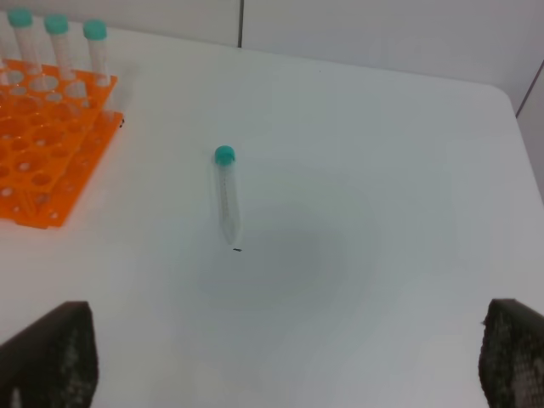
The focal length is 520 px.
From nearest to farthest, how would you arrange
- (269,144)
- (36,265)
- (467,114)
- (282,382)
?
(282,382), (36,265), (269,144), (467,114)

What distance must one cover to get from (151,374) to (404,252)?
252mm

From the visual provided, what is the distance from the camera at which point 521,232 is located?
0.526 metres

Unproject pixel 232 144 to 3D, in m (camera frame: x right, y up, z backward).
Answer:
(-0.046, 0.067, -0.571)

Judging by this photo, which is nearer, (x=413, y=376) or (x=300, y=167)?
(x=413, y=376)

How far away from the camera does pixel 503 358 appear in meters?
0.109

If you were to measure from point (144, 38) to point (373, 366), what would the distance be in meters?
0.512

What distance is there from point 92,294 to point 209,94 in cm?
29.3

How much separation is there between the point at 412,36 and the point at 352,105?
0.414ft

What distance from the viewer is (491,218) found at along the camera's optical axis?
1.757ft

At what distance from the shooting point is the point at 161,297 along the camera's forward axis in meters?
0.435

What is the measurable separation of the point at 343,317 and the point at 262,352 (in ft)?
0.253

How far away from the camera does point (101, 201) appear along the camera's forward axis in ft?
1.634

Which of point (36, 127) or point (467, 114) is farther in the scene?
point (467, 114)

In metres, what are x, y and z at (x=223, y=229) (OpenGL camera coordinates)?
(-0.048, -0.024, -0.489)

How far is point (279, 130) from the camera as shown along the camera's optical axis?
1.948 ft

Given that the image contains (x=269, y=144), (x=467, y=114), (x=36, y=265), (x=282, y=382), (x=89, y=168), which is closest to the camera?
(x=282, y=382)

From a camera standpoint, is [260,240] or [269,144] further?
[269,144]

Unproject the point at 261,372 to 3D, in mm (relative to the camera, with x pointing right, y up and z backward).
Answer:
(-10, -129, -399)

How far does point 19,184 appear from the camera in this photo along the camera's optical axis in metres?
0.431

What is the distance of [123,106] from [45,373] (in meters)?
0.536

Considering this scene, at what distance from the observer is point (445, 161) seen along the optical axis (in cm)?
58.7

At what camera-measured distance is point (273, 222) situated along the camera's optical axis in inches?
19.75
